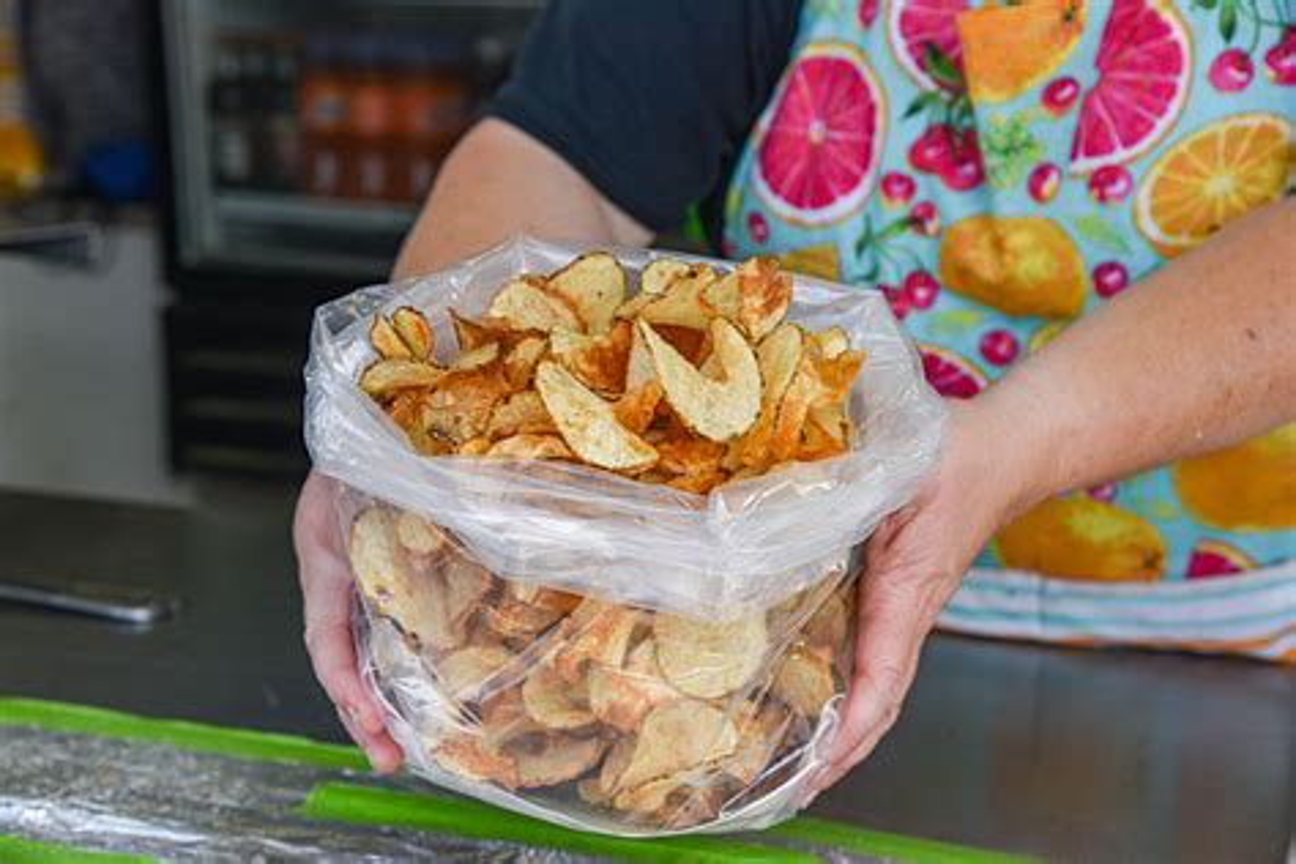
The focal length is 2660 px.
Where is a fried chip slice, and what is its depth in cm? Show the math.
Location: (397, 583)
Endpoints: (356, 518), (444, 646)
Apparent size = sqrt((444 - 356)**2 + (646 - 518)**2) = 155 px
Real size ~ 6.0 cm
Distance from the camera = focal length * real size / apparent size = 2660 * 6.0 / 155 = 103.0 cm
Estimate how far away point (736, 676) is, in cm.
100.7
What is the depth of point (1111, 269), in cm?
141.1
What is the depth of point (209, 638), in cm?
142.2
